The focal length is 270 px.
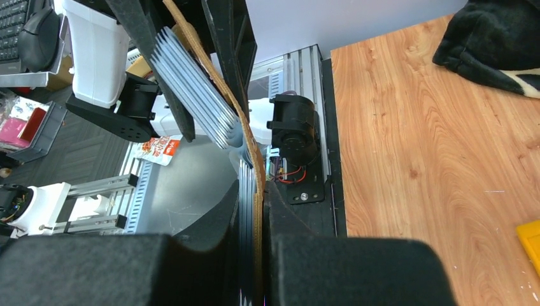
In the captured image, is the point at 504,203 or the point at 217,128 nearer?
the point at 217,128

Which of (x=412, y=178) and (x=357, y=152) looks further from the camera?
(x=357, y=152)

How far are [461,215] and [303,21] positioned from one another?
0.503 meters

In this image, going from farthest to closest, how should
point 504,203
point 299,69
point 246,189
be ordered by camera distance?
point 299,69
point 504,203
point 246,189

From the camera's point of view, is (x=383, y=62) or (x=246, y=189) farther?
(x=383, y=62)

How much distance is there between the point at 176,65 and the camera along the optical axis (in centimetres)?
12.7

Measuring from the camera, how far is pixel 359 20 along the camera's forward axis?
0.624 m

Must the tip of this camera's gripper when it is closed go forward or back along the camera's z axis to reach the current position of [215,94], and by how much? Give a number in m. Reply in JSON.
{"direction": "back", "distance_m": 0.028}

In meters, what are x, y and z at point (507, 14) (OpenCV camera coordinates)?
(0.358, -0.204, 0.406)

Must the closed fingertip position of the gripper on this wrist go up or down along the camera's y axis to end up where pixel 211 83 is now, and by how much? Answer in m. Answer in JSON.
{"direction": "up", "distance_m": 0.050}

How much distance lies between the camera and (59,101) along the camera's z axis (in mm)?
3161

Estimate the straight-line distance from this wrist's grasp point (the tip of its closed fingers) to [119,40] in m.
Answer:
0.265

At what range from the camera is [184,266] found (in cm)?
3.9

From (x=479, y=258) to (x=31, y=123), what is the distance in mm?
3708

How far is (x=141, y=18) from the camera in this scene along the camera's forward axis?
0.142m

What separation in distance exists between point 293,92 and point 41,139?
3302 millimetres

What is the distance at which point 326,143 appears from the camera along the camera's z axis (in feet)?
1.778

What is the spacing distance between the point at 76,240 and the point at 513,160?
20.64 inches

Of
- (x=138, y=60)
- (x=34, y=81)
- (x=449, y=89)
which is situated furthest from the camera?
(x=138, y=60)

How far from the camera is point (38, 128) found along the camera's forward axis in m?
2.866

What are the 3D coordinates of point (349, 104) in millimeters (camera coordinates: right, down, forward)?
(169, -96, 560)

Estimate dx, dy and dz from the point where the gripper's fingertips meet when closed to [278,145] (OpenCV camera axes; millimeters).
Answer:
(24, -29, 300)

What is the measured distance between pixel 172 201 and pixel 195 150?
13.5cm

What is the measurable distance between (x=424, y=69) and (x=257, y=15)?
1.224 feet

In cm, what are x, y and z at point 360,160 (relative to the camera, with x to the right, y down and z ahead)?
(16.7, 1.6, 49.3)

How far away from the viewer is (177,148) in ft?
2.354

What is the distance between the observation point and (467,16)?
45.3cm
